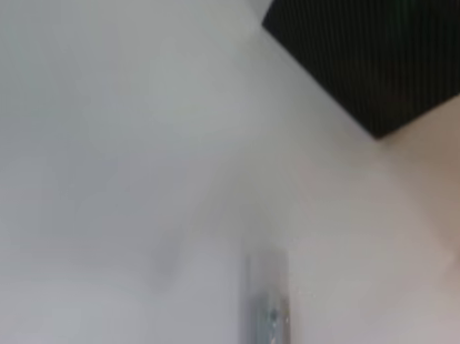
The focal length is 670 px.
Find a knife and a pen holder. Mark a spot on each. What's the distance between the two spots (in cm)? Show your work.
Knife: at (268, 316), depth ~ 25.6 cm
Pen holder: at (373, 44), depth ~ 22.7 cm
Difference in the image plane ~ 10.6 cm
Depth difference = 25.6 - 22.7 = 2.9 cm
Distance = sqrt(difference in the image plane**2 + depth difference**2) = sqrt(10.6**2 + 2.9**2) = 11.0 cm
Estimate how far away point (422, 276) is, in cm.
26.5
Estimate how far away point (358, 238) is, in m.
0.268
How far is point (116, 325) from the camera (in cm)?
25.3
